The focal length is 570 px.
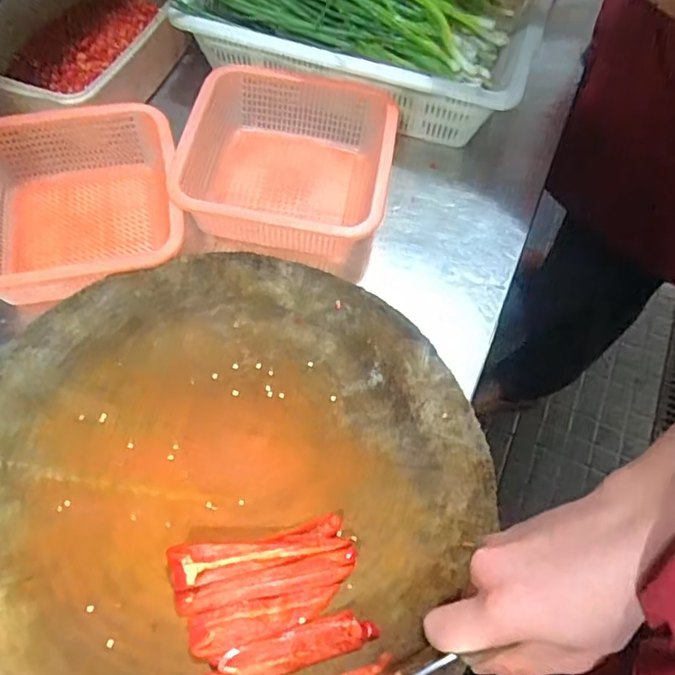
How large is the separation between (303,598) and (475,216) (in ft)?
1.456

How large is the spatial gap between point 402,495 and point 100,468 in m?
0.237

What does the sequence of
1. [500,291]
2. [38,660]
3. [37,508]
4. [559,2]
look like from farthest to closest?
1. [559,2]
2. [500,291]
3. [37,508]
4. [38,660]

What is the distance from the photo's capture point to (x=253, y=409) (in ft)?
1.554

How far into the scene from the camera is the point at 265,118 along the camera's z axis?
0.686 metres

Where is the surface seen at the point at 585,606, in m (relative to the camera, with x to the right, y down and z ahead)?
(0.121, 0.131, 0.286)

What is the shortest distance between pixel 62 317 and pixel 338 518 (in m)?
0.288

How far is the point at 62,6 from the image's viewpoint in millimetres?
709

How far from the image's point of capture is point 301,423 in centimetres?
47.0

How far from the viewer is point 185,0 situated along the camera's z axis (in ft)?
2.155

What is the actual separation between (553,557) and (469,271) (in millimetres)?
374

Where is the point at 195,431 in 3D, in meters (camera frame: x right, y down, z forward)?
(-0.116, 0.077, 0.463)

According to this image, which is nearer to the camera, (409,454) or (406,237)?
(409,454)

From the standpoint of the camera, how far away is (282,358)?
49.2 cm

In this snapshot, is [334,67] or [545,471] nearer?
[334,67]

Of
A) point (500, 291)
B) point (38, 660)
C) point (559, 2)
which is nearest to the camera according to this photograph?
point (38, 660)

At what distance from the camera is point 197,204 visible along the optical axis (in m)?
0.535

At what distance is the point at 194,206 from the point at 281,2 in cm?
29.1

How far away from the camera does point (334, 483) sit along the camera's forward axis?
1.478 ft

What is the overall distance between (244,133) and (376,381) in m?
0.358

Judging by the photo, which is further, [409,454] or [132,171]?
[132,171]

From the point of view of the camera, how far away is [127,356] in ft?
1.580

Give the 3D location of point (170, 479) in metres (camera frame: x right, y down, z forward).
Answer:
(-0.131, 0.111, 0.442)
